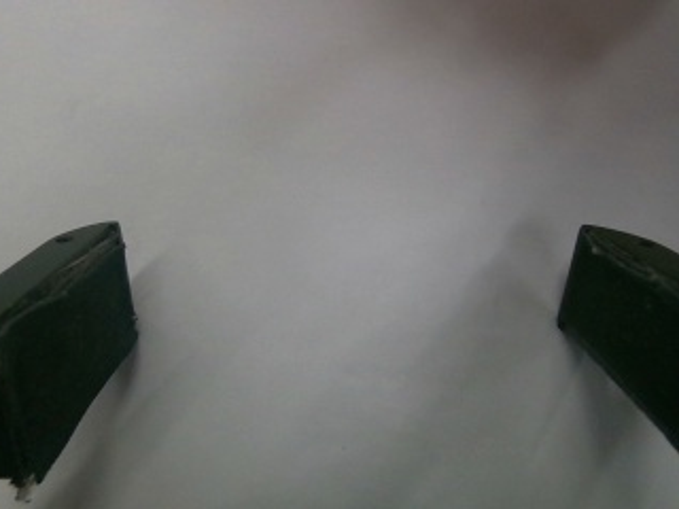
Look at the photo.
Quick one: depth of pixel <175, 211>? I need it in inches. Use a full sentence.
Pixel <175, 211> has a depth from the camera of 4.2in.
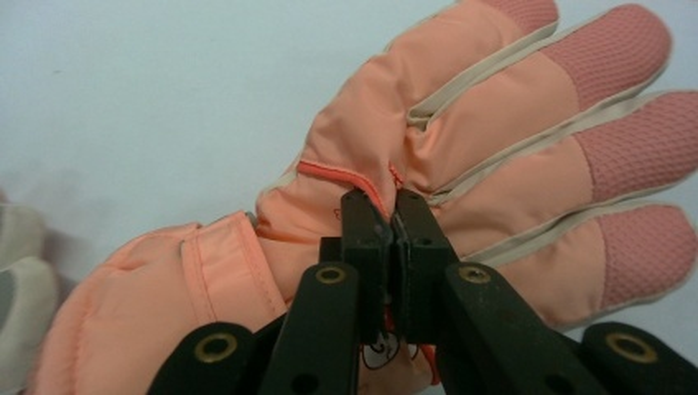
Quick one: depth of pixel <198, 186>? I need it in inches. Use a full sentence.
Pixel <198, 186> has a depth from the camera of 7.2in.
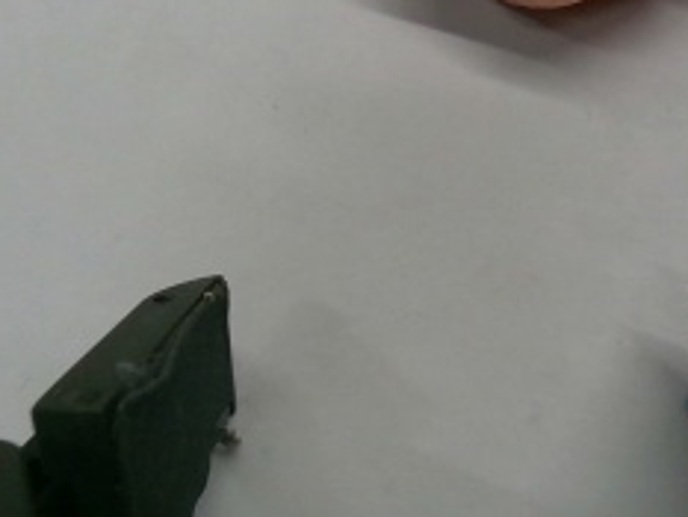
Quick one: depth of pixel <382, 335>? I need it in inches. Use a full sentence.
Pixel <382, 335> has a depth from the camera of 4.6in.
